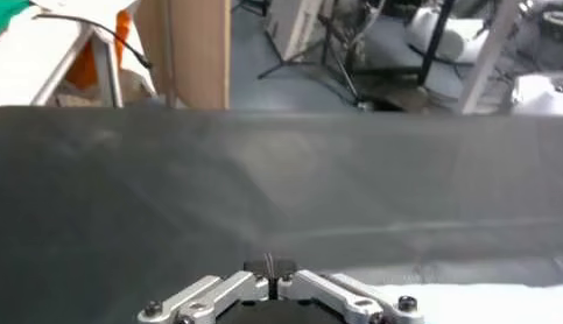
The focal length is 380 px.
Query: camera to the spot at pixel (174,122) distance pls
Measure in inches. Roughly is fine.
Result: The spot at pixel (174,122) sits about 14 inches away.
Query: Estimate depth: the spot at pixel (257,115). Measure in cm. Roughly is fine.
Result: Around 37 centimeters.
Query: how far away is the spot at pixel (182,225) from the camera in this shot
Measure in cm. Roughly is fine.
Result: The spot at pixel (182,225) sits about 25 centimeters away.
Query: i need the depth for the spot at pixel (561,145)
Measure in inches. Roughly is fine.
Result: Approximately 15 inches.
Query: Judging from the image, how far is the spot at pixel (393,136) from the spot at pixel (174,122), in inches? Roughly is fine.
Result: The distance is about 8 inches.
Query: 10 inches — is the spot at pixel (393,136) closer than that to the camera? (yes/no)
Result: No
